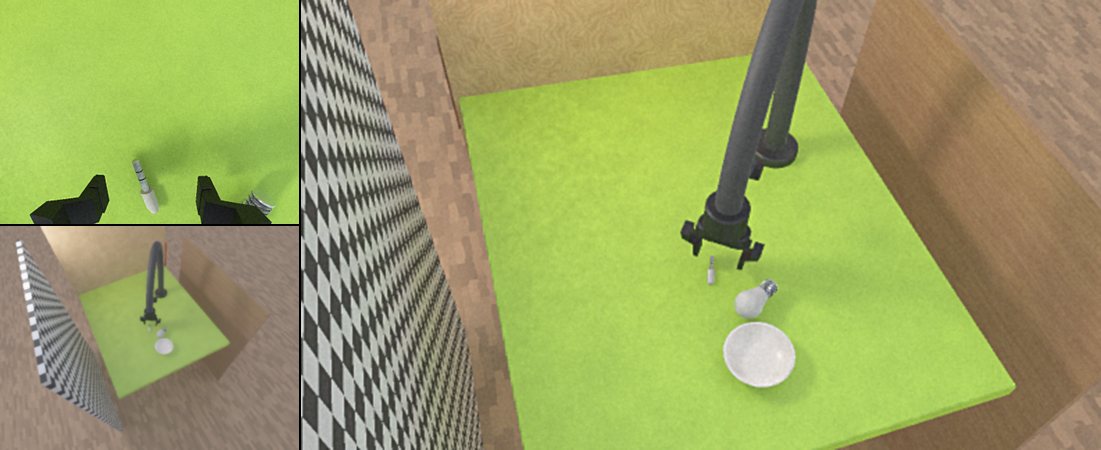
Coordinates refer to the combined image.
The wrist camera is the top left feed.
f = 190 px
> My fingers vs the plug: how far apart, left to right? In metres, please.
Left by 0.005 m.
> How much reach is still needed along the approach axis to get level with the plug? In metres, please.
0.017 m.
